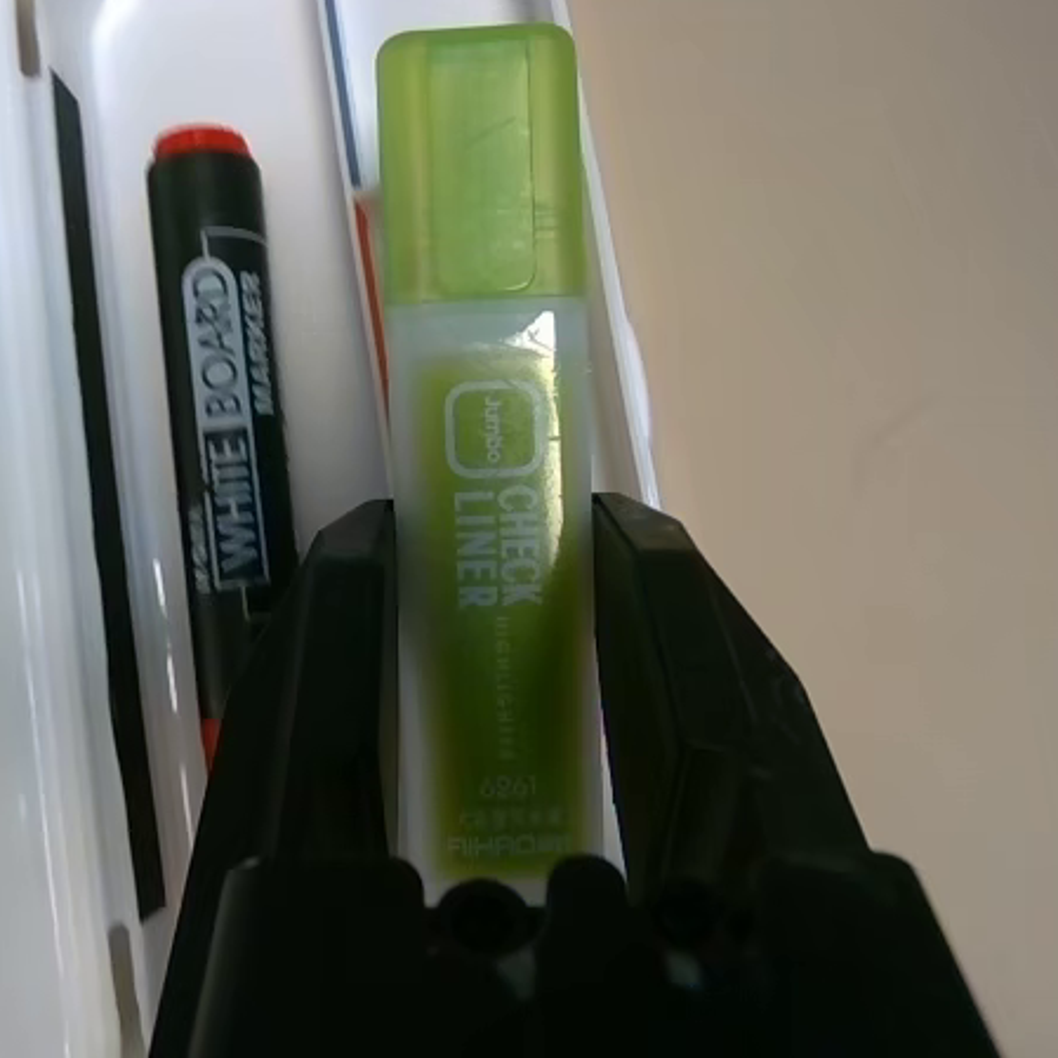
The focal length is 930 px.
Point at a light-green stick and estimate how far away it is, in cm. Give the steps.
Pixel: (479, 375)
Edge pixels: (394, 465), (589, 457)
Span in pixels = √((589 − 394)² + (465 − 457)²) = 195 px
Actual span ≈ 2.4 cm
Depth = focal length × actual span ÷ span in pixels = 930 × 2.4 ÷ 195 = 11.4 cm
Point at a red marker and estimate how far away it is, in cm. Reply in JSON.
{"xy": [225, 434], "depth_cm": 13.6}
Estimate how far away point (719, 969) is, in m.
0.058
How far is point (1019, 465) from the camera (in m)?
0.141
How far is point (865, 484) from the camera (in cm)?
14.3
